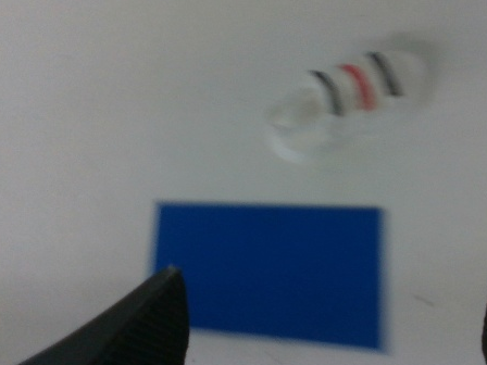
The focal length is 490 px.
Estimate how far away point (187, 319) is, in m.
0.117
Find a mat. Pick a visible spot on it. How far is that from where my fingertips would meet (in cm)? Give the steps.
Where the fingertips would meet: at (330, 312), depth: about 11.9 cm
Mat: at (270, 274), depth: about 38.4 cm
Ahead = object depth - fingertip depth = 38.4 - 11.9 = 26.5 cm
Right of the fingertips: about -3.1 cm
Down from the fingertips: about 4.2 cm
Total distance = sqrt(ahead^2 + right^2 + down^2) = sqrt(26.5^2 + (-3.1)^2 + 4.2^2) = 27.0 cm
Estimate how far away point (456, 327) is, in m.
0.334
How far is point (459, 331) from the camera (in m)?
0.332
